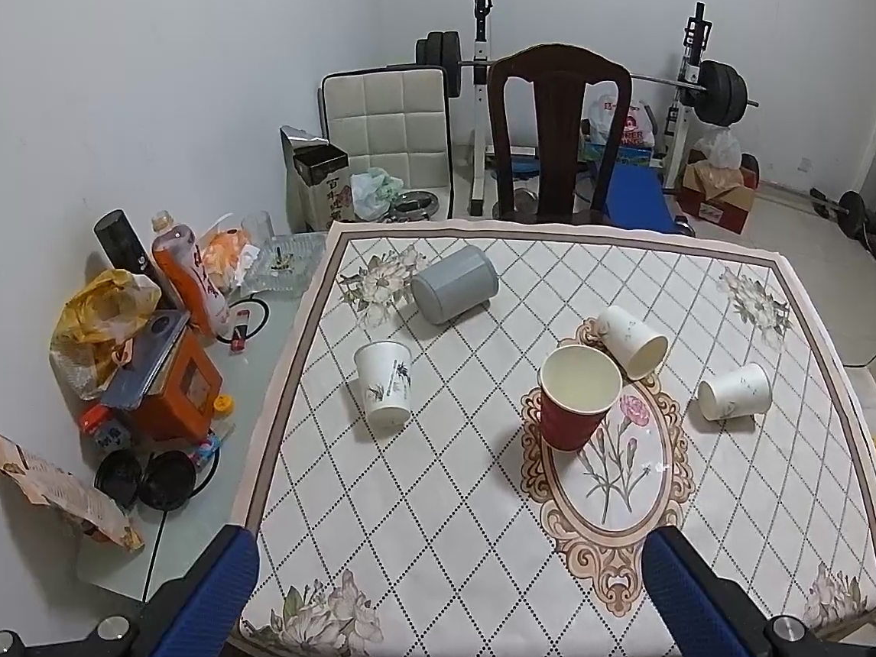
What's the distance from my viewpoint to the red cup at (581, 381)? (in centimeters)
47.4cm.

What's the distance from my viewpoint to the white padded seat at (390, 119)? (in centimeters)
130.6cm.

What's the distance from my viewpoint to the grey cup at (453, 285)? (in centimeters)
62.2cm.

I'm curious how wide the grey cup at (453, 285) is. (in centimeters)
8.0cm.

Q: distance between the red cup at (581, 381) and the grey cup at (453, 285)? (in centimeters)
23.8cm.

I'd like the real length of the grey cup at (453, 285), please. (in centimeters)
11.8cm.

